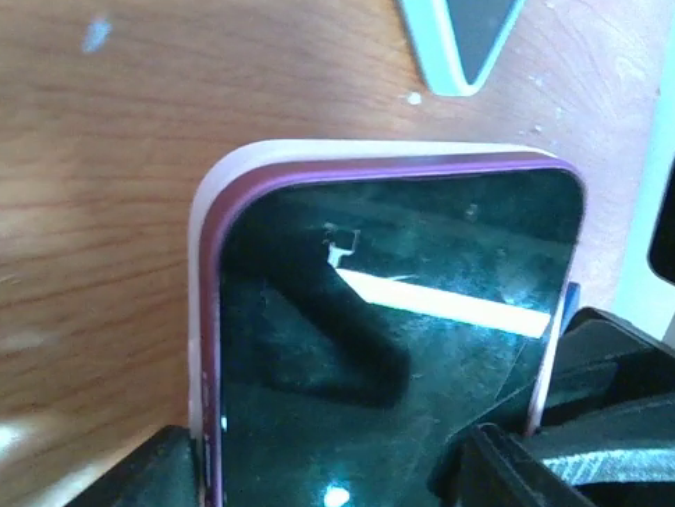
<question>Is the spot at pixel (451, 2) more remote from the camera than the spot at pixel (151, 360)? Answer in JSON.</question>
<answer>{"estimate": true}</answer>
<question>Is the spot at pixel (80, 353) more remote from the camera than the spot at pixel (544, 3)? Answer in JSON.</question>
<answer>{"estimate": false}</answer>
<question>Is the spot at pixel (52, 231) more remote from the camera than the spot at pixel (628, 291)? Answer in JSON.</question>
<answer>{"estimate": false}</answer>
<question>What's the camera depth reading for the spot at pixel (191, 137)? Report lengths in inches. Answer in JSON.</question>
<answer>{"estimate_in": 3.9}</answer>
